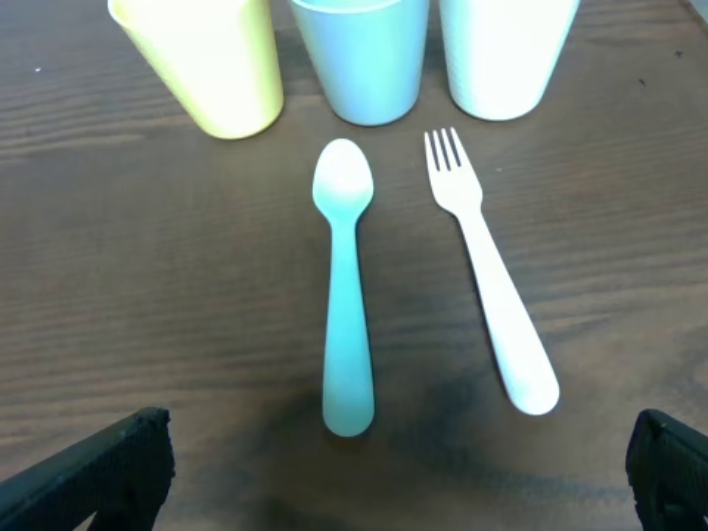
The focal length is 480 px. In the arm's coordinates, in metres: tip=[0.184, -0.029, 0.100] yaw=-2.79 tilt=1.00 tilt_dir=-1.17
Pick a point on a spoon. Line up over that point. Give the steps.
Spoon: at (341, 174)
Going straight down, the gripper lands at: (408, 494)
Offset right in the image ≈ -0.034 m
Offset up in the image ≈ 0.159 m
Image right, in the arm's axes = (cos(yaw), sin(yaw)) = (cos(-2.79), sin(-2.79)) = (-0.939, -0.344)
Image up, in the arm's axes = (-sin(yaw), cos(yaw)) = (0.344, -0.939)
Move = offset right × image right + offset up × image up = -0.034 × (-0.939, -0.344) + 0.159 × (0.344, -0.939) = (0.087, -0.138) m
New position = tip + move = (0.184, -0.029) + (0.087, -0.138) = (0.271, -0.167) m
Length of the move = √(0.087² + (-0.138)²) = 0.163 m
Lined up to begin with (within 0.02 m)? 0.163 ≥ 0.02, so no
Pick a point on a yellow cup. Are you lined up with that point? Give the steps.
Yellow cup: at (204, 39)
Going straight down, the gripper lands at: (408, 494)
Offset right in the image ≈ -0.093 m
Offset up in the image ≈ 0.188 m
Image right, in the arm's axes = (cos(yaw), sin(yaw)) = (cos(-2.79), sin(-2.79)) = (-0.939, -0.344)
Image up, in the arm's axes = (-sin(yaw), cos(yaw)) = (0.344, -0.939)
Move = offset right × image right + offset up × image up = -0.093 × (-0.939, -0.344) + 0.188 × (0.344, -0.939) = (0.152, -0.145) m
New position = tip + move = (0.184, -0.029) + (0.152, -0.145) = (0.336, -0.174) m
Length of the move = √(0.152² + (-0.145)²) = 0.210 m
Lined up (within 0.02 m)? 0.210 ≥ 0.02, so no
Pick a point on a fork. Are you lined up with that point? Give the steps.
Fork: at (528, 376)
Going straight down, the gripper lands at: (408, 494)
Offset right in the image ≈ 0.053 m
Offset up in the image ≈ 0.045 m
Image right, in the arm's axes = (cos(yaw), sin(yaw)) = (cos(-2.79), sin(-2.79)) = (-0.939, -0.344)
Image up, in the arm's axes = (-sin(yaw), cos(yaw)) = (0.344, -0.939)
Move = offset right × image right + offset up × image up = 0.053 × (-0.939, -0.344) + 0.045 × (0.344, -0.939) = (-0.034, -0.060) m
New position = tip + move = (0.184, -0.029) + (-0.034, -0.060) = (0.150, -0.089) m
Length of the move = √((-0.034)² + (-0.060)²) = 0.069 m
Lined up (within 0.02 m)? 0.069 ≥ 0.02, so no
